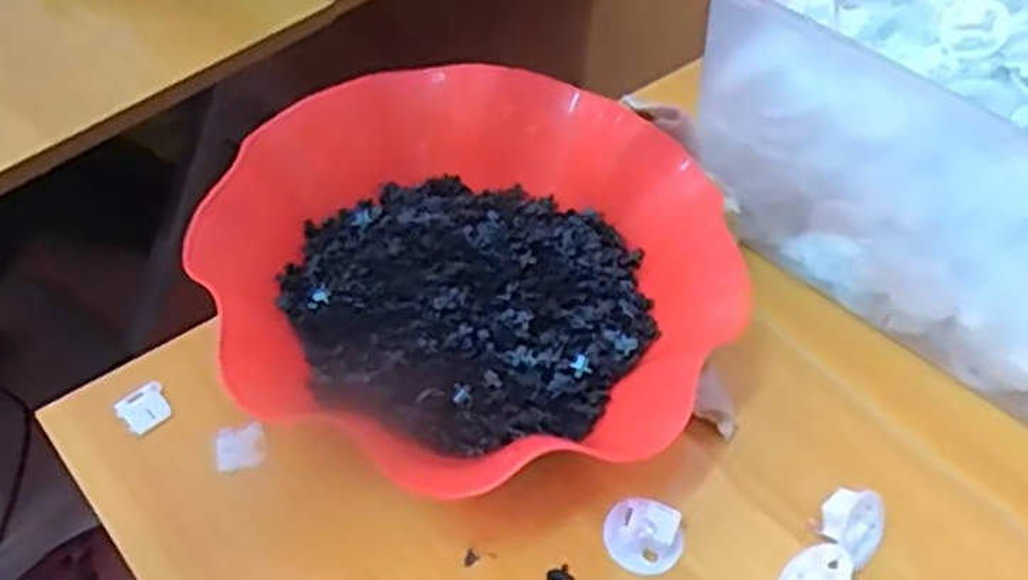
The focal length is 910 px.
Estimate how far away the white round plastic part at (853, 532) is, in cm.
38.2
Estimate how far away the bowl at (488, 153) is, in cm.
41.4
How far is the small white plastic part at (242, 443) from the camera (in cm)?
38.5
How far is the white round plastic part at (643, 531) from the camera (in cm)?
36.3
